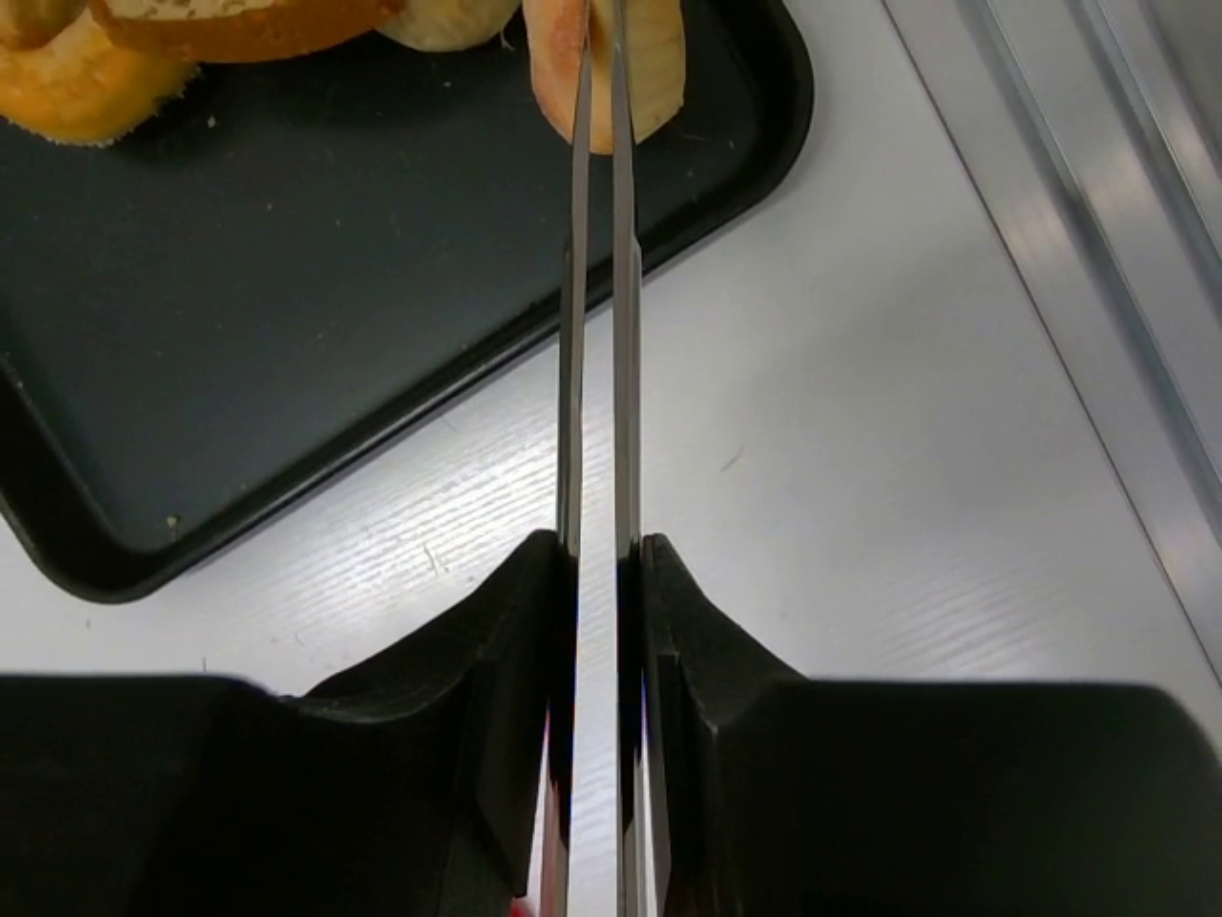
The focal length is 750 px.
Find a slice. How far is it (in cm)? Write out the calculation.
Position in the image: (188, 29)
Edges: (107, 31), (365, 31)
Size in pixels = 365 - 107 = 258 px
Physical size: about 7.9 cm
Depth = focal length * physical size / size in pixels = 750 * 7.9 / 258 = 23.0 cm
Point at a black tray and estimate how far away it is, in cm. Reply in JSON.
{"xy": [249, 291], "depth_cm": 28.5}
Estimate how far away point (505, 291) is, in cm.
26.9
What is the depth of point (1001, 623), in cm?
26.1
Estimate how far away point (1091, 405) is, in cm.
24.9
